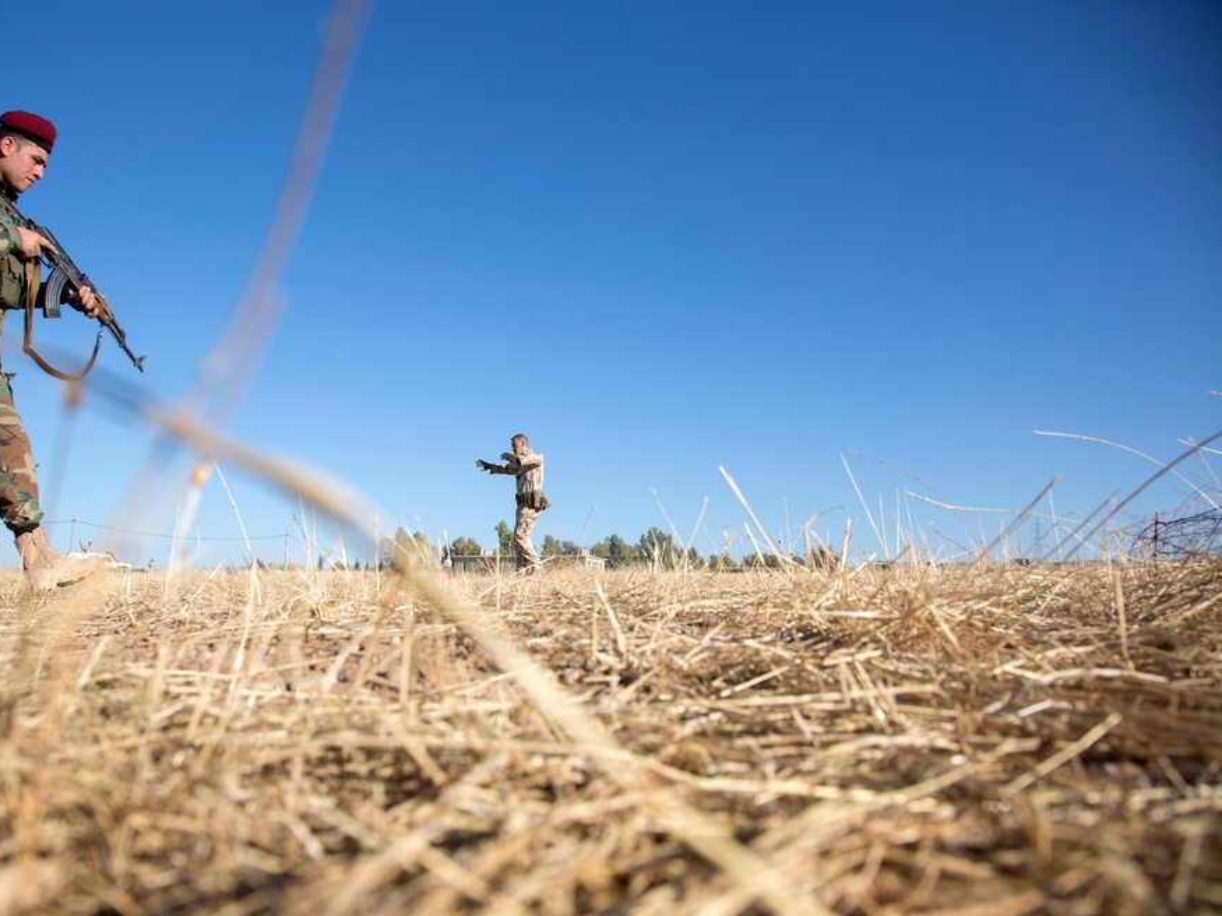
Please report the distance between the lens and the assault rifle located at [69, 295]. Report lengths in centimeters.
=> I'd estimate 399.4 cm.
